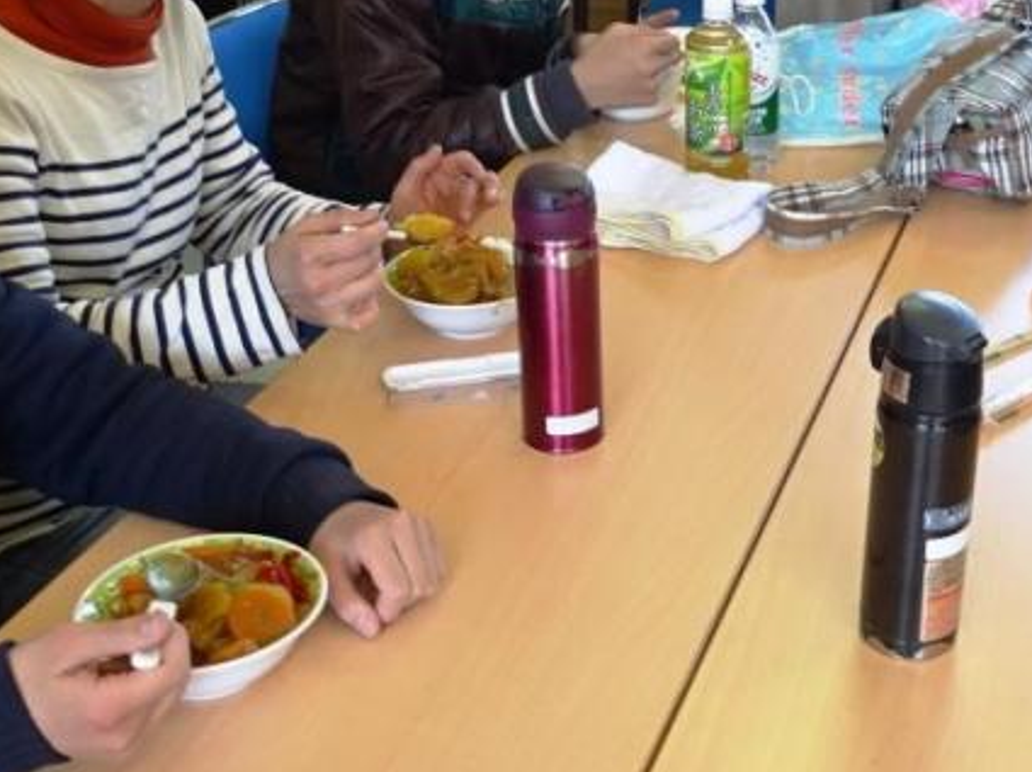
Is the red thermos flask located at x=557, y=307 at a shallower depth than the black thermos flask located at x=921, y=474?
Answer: No
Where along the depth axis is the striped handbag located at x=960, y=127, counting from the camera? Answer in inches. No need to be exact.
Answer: 75 inches
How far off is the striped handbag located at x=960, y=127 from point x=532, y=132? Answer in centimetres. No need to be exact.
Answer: 45 centimetres
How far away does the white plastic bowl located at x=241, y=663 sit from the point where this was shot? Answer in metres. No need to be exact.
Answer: 1.17 metres
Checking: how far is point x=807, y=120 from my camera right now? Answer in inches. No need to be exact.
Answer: 83 inches
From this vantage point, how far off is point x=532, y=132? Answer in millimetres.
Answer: 2079 millimetres
